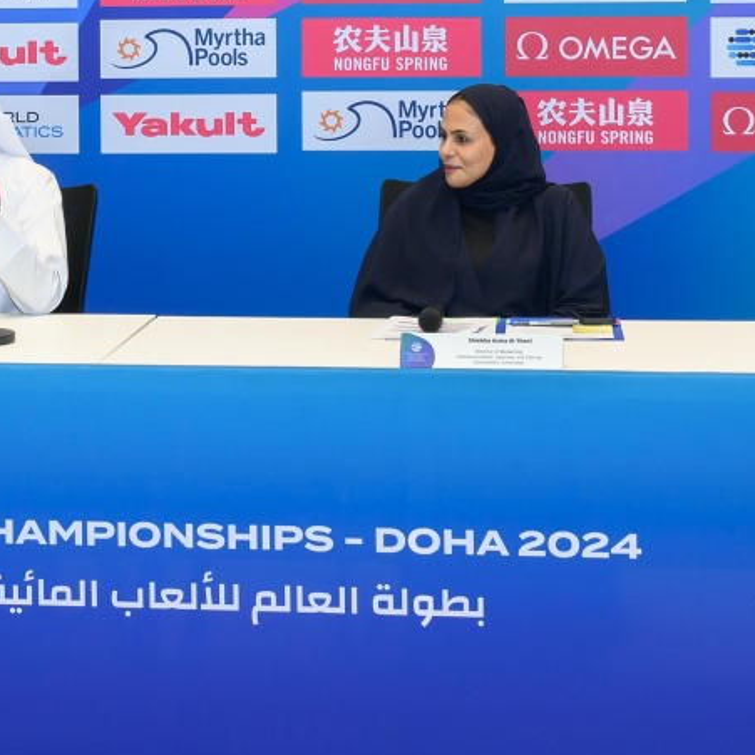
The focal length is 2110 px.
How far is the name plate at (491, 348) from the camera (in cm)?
343.8
